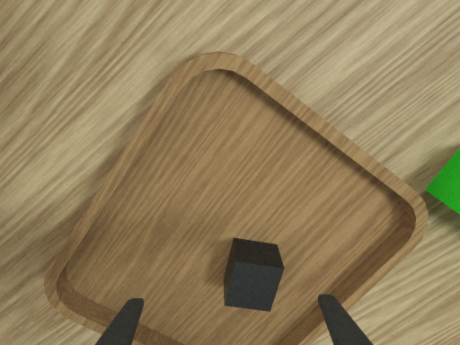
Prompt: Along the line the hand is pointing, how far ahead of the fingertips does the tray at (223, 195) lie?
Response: Roughly 8.2 cm ahead of the tips.

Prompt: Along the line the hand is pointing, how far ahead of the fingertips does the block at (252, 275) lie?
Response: Roughly 5.7 cm ahead of the tips.

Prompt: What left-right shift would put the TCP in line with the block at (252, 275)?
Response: Something like 1.5 cm to the right.

